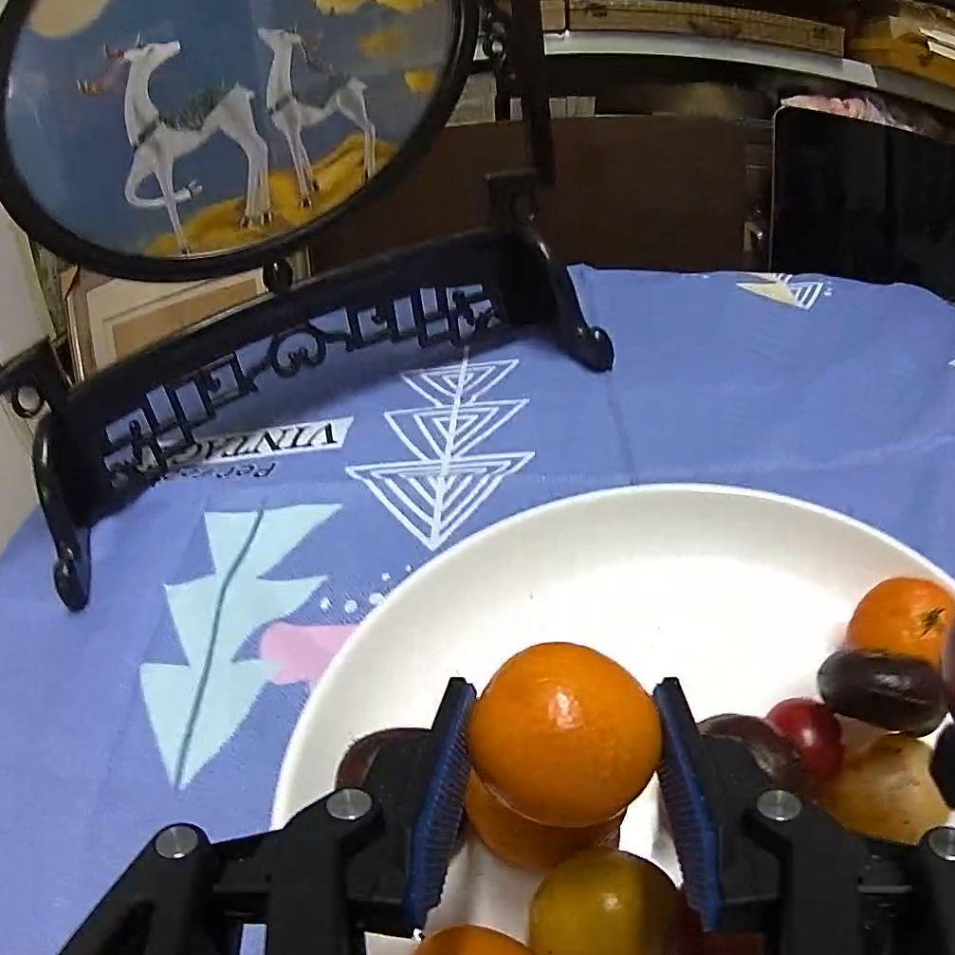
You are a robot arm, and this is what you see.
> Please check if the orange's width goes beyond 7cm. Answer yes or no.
No.
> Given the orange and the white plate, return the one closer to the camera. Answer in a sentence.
In this photo, of the orange and the white plate, the one closer to the camera is the orange.
